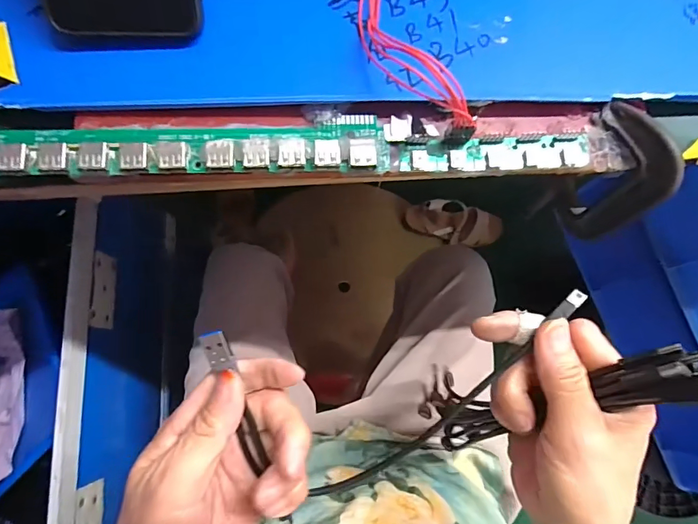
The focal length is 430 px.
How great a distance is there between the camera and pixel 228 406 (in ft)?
0.642

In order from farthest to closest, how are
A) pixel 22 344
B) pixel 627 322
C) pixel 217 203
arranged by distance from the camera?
pixel 217 203, pixel 627 322, pixel 22 344

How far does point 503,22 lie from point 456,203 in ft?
2.351

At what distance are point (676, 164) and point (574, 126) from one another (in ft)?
0.169

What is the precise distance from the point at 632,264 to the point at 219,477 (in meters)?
0.578

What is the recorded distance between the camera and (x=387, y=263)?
3.154 feet

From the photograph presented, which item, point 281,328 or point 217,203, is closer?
point 281,328

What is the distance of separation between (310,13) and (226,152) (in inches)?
3.72

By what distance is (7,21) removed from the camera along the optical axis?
0.765 feet

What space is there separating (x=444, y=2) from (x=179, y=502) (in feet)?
0.920

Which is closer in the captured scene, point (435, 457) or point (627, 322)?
point (435, 457)

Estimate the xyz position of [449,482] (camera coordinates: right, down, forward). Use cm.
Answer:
(9.3, 20.4, 39.9)

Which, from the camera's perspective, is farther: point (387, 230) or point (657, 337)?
point (387, 230)

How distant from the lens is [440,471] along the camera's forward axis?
0.402m

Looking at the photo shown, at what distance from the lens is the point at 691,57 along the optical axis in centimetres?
24.2

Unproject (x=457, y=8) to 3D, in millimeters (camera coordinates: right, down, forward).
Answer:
(60, -140, 238)

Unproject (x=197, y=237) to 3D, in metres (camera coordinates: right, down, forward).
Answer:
(-0.310, -0.051, 0.873)

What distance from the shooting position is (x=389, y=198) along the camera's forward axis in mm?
959

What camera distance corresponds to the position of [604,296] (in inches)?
25.44

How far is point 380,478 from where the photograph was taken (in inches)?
14.33

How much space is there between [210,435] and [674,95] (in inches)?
11.51

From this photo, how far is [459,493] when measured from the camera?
395 millimetres

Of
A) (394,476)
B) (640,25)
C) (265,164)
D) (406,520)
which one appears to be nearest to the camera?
(265,164)
